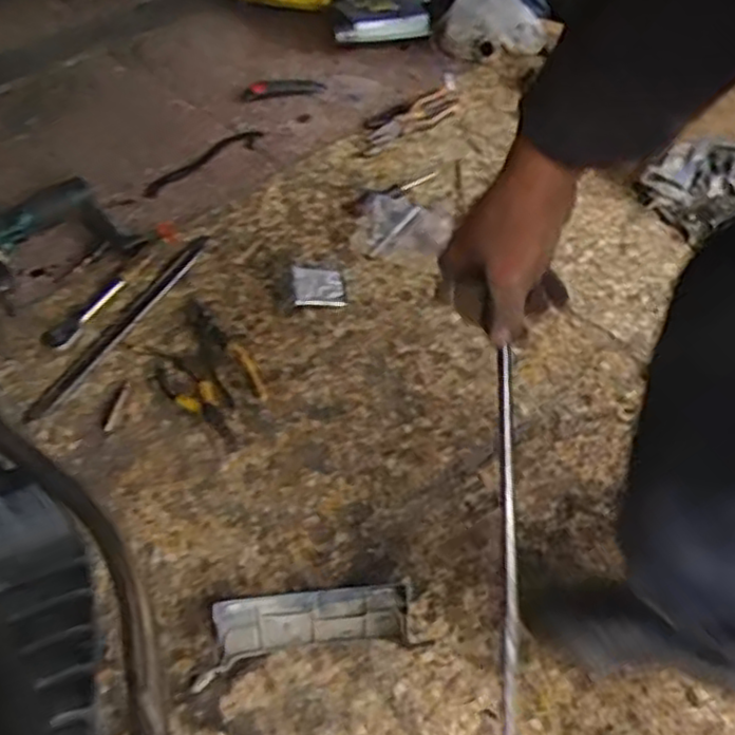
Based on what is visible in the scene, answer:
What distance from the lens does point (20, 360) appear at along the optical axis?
1007 mm

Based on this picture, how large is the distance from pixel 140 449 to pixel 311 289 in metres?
0.341

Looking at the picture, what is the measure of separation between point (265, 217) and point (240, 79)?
44.3cm

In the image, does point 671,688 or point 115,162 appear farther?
point 115,162

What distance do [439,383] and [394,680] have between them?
1.319 ft

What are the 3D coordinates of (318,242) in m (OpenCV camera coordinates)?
(-0.079, -0.202, 1.190)

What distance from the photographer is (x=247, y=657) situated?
0.771m

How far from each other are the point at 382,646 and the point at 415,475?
218mm

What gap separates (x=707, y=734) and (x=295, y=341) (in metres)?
0.677

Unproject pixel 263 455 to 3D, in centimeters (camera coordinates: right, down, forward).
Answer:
(-13.1, 11.1, 93.2)

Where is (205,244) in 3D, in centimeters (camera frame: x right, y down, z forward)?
(-25.6, -19.5, 116.6)

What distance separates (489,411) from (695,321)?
1.730 ft

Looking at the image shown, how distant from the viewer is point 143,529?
0.861 meters

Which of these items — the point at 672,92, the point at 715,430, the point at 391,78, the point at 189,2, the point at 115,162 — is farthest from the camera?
the point at 189,2

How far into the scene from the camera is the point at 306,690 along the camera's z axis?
0.757 meters

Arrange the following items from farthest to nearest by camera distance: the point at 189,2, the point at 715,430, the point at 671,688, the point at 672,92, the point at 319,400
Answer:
1. the point at 189,2
2. the point at 319,400
3. the point at 671,688
4. the point at 715,430
5. the point at 672,92

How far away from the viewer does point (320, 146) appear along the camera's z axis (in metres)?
1.361

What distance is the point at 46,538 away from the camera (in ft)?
1.364

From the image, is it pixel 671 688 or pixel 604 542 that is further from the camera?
pixel 604 542

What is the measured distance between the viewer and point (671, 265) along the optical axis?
1.195 metres

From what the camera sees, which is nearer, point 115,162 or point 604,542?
point 604,542

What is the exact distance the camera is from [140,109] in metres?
1.391

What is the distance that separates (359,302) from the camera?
1.104 m
